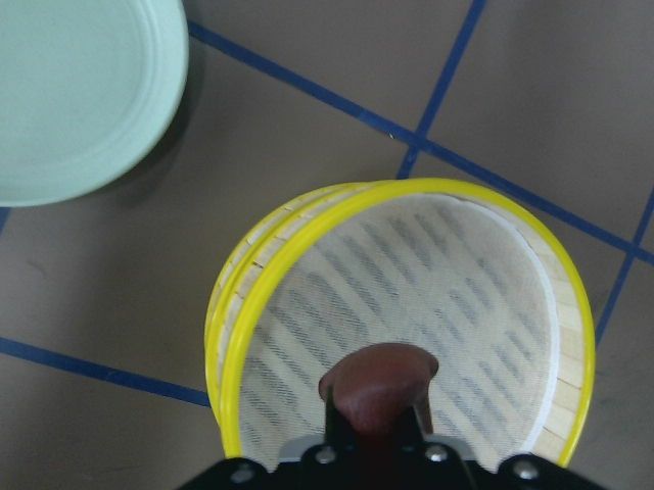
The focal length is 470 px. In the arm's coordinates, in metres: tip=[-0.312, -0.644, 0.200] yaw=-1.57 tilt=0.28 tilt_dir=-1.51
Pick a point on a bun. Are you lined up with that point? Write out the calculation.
Bun: at (378, 386)
Where the gripper would land: (300, 334)
Offset right in the image ≈ -0.004 m
Offset up in the image ≈ 0.018 m, after correcting for the viewing angle (in raw pixels, the point is below the landing spot)
Image right, in the arm's axes = (cos(yaw), sin(yaw)) = (cos(-1.57), sin(-1.57)) = (0.001, -1.000)
Image up, in the arm's axes = (-sin(yaw), cos(yaw)) = (1.000, 0.001)
Move = offset right × image right + offset up × image up = -0.004 × (0.001, -1.000) + 0.018 × (1.000, 0.001) = (0.018, 0.004) m
Goal = tip + move = (-0.312, -0.644) + (0.018, 0.004) = (-0.294, -0.640) m
Length of the move = √(0.018² + 0.004²) = 0.018 m
Lined up (within 0.02 m)? 0.018 < 0.02, so yes
